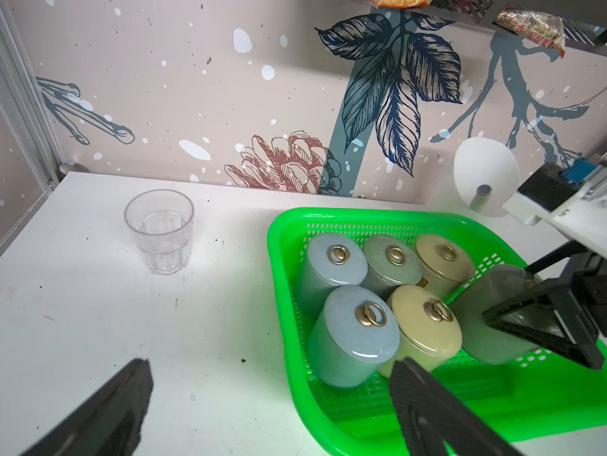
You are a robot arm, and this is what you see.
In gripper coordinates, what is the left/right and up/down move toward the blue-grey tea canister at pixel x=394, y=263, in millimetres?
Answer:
Right 154 millimetres, down 99 millimetres
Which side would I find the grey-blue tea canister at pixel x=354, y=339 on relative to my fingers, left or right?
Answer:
Right
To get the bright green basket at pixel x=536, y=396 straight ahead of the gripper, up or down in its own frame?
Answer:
Down
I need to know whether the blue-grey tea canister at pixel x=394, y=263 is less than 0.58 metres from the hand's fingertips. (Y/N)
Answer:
Y
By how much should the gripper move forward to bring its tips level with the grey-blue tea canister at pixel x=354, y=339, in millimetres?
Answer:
101 millimetres
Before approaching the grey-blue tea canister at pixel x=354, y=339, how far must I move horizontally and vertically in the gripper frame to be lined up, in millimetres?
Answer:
Right 75 millimetres, down 106 millimetres
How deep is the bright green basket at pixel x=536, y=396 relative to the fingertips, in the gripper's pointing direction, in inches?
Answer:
4.9 inches
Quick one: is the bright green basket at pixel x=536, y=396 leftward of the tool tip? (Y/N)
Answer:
N
